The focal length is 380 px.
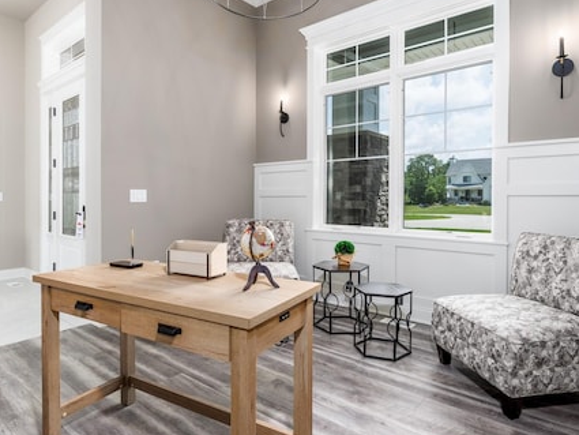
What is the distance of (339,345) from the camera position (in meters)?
3.03

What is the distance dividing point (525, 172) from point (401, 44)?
1.62 m

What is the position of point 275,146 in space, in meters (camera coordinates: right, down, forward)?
(-0.17, -0.86, 4.51)

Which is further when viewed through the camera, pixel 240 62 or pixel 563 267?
pixel 240 62

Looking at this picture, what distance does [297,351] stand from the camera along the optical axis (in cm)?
160

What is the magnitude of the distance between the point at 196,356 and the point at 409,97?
2912 mm

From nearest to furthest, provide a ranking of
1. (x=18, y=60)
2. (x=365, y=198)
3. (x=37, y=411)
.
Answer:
(x=37, y=411), (x=365, y=198), (x=18, y=60)

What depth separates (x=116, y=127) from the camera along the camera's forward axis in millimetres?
3274

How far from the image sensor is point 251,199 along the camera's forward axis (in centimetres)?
469

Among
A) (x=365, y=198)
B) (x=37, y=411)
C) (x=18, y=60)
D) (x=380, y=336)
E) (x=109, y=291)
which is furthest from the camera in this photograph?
(x=18, y=60)

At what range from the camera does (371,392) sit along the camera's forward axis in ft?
7.63

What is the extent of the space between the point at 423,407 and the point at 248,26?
4302mm

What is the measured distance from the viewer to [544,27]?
2778 millimetres

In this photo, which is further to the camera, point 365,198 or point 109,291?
point 365,198

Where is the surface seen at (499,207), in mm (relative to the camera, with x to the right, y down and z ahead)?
(1657, -85, 3061)

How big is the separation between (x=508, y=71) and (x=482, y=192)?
38.4 inches

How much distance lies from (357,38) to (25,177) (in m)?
4.76

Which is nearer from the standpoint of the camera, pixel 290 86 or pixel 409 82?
pixel 409 82

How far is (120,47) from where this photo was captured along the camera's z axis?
3.26m

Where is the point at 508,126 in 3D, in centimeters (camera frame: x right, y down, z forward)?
(171, -72, 298)

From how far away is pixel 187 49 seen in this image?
151 inches

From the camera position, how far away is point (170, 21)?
3657 millimetres

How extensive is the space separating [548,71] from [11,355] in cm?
441
